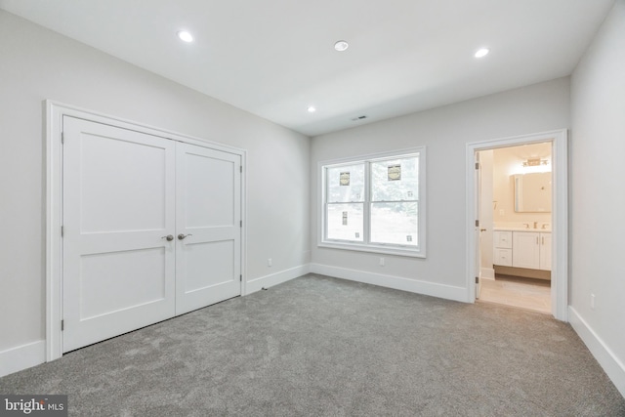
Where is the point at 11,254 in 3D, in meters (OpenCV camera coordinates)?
(-2.36, 0.36, 1.99)

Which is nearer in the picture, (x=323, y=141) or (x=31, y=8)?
(x=31, y=8)

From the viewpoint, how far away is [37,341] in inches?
82.4

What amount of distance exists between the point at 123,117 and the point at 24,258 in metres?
1.49

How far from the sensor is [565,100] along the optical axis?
9.43 feet

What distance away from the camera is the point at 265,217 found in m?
4.18

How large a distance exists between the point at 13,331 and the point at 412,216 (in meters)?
4.54

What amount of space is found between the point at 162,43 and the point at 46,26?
34.8 inches

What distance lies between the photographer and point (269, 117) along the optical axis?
4.14m

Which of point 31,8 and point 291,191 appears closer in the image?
point 31,8

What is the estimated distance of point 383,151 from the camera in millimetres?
4227

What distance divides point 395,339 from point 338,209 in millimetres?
2807

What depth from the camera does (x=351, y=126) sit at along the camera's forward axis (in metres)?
4.56

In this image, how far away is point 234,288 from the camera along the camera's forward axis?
3701 millimetres

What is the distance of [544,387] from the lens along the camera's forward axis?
5.90 feet

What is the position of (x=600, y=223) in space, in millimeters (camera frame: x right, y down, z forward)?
(2411, 123, 2125)

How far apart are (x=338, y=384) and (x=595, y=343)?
224 centimetres

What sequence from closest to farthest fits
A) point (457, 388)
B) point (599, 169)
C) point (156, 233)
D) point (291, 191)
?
point (457, 388), point (599, 169), point (156, 233), point (291, 191)

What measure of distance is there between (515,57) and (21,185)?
15.0ft

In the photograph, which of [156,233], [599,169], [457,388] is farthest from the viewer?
[156,233]

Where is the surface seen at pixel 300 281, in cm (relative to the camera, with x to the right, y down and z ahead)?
(-21, 129, 446)

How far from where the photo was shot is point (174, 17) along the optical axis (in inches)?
79.7

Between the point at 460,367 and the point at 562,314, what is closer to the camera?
the point at 460,367
